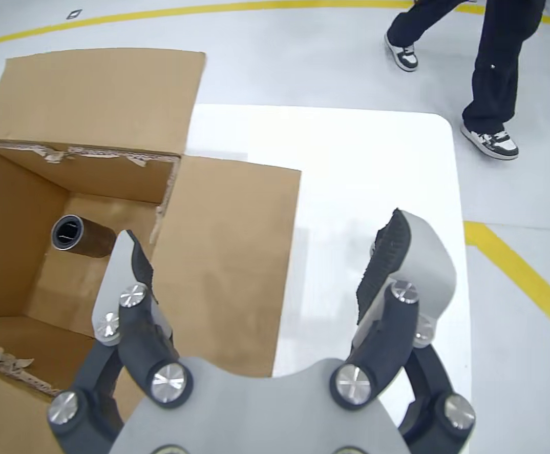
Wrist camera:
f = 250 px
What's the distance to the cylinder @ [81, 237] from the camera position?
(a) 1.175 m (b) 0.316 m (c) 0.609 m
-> (b) 0.316 m
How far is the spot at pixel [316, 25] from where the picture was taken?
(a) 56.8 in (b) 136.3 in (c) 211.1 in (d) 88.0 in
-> (a) 56.8 in
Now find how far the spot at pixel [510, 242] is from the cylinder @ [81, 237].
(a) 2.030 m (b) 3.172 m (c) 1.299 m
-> (c) 1.299 m
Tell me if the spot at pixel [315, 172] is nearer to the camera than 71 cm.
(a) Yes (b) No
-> (a) Yes
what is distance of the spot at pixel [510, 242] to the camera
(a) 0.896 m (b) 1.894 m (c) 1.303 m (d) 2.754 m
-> (a) 0.896 m
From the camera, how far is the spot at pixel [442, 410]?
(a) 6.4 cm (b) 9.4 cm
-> (a) 6.4 cm
